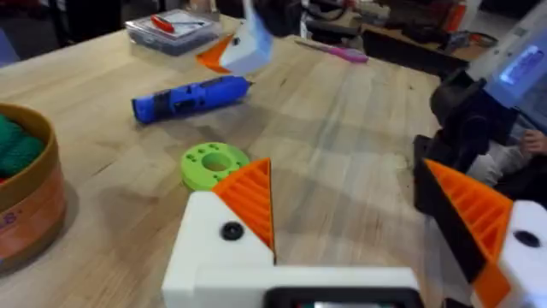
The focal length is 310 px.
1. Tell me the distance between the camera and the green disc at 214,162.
16.6 in
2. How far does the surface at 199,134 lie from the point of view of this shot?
18.7 in
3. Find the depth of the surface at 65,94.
19.7 in
